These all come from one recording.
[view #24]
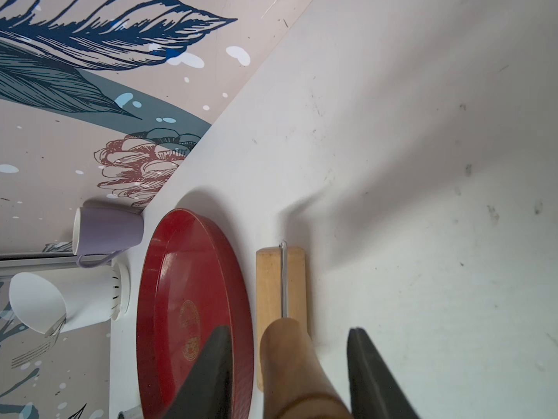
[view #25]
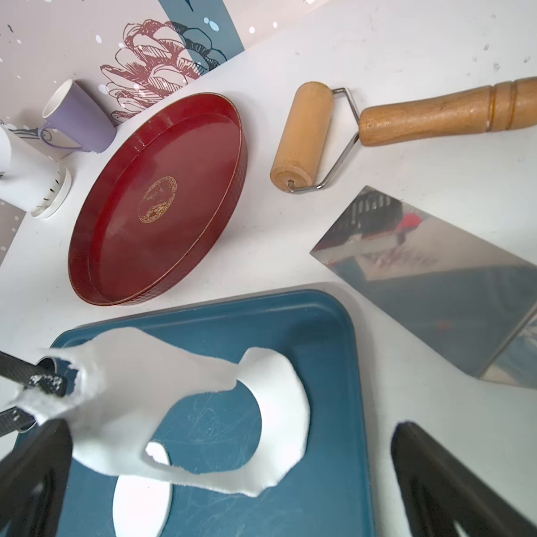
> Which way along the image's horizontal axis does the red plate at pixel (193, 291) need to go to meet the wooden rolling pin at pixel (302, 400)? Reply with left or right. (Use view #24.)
right
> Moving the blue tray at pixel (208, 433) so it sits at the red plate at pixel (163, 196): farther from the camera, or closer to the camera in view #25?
farther
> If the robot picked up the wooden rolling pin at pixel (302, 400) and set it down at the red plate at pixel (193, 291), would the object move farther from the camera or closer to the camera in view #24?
farther
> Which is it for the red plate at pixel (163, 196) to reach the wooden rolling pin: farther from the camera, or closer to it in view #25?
closer
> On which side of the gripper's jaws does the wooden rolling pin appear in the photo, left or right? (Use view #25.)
right
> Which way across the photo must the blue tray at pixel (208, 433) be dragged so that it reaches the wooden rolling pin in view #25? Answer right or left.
right
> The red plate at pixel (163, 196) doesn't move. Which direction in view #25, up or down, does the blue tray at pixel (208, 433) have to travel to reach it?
up
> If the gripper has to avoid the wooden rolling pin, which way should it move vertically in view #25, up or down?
down
